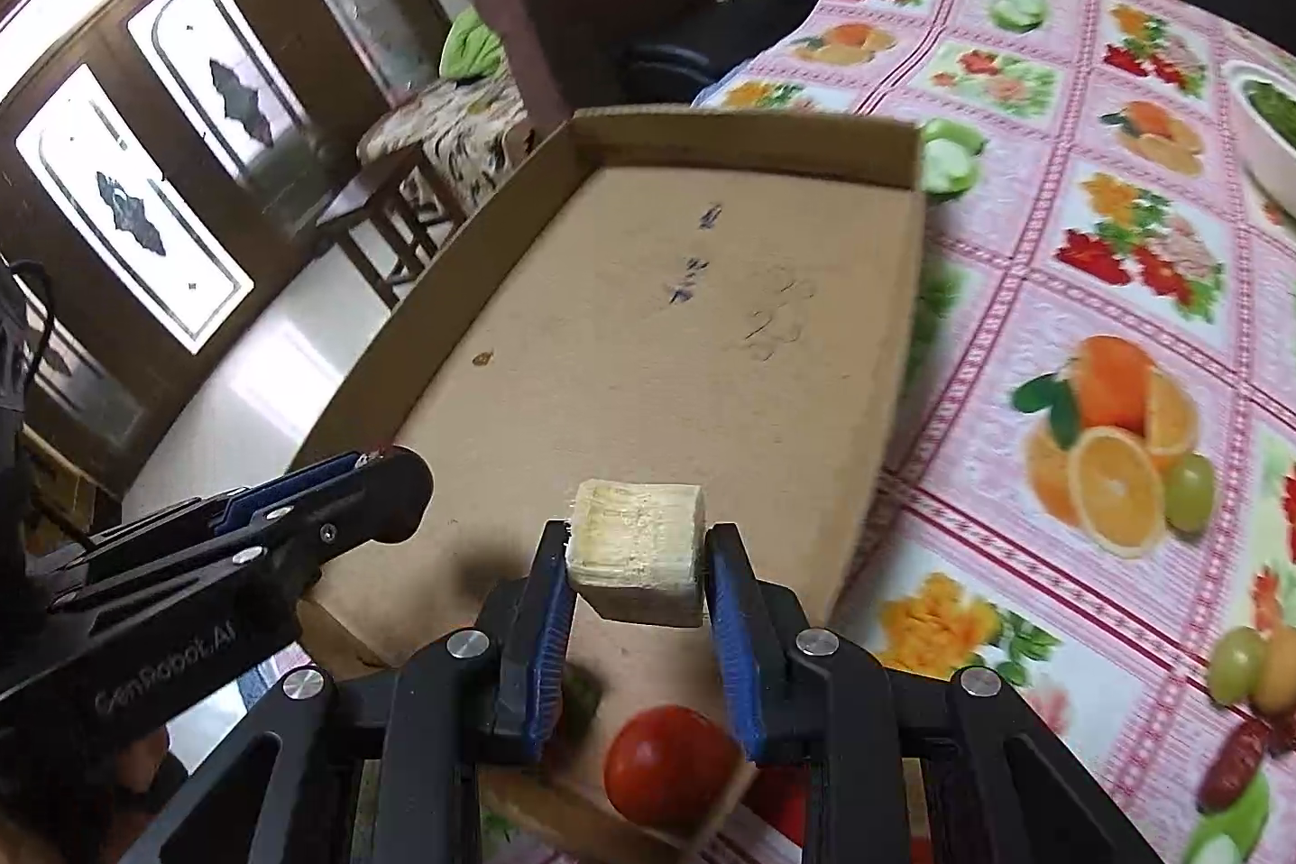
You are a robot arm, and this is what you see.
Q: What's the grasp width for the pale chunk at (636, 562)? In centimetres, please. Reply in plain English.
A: The width of the pale chunk at (636, 562) is 2.7 cm.
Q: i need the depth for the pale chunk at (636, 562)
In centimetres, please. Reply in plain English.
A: In camera coordinates, the pale chunk at (636, 562) has a depth of 10.8 cm.
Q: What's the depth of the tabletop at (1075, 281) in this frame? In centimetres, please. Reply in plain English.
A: In camera coordinates, the tabletop at (1075, 281) has a depth of 18.1 cm.
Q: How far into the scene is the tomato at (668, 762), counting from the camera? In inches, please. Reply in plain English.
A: The tomato at (668, 762) sits 4.4 in from the camera.
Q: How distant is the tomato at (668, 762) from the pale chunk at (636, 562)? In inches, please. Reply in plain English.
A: The Euclidean distance from the pale chunk at (636, 562) to the tomato at (668, 762) measures 2.2 in.
